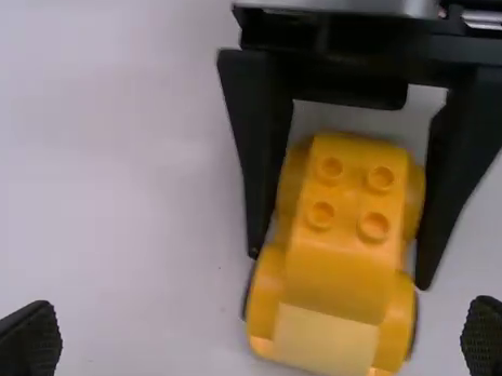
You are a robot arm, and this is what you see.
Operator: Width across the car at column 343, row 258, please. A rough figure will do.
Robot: roughly 5 centimeters
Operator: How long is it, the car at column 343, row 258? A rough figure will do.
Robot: roughly 9 centimeters
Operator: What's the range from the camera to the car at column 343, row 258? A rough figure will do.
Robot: roughly 14 centimeters
